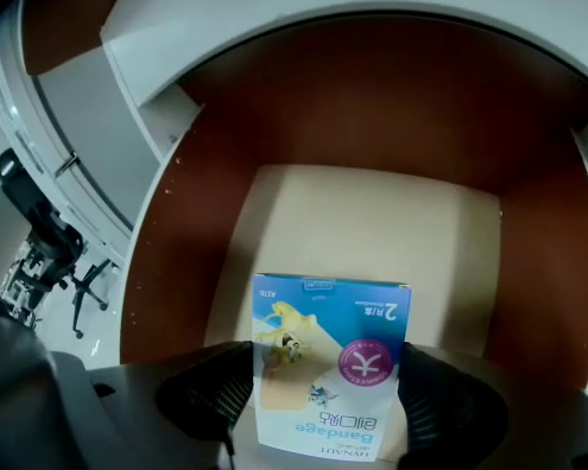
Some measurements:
Straight-line distance, pixel x=321, y=128 to the bandage box @ x=329, y=359: 19 cm.
From the table drawer @ x=461, y=247 to pixel x=285, y=170 it is 22 cm.
The table drawer @ x=461, y=247 lies at roughly 13 cm from the camera.
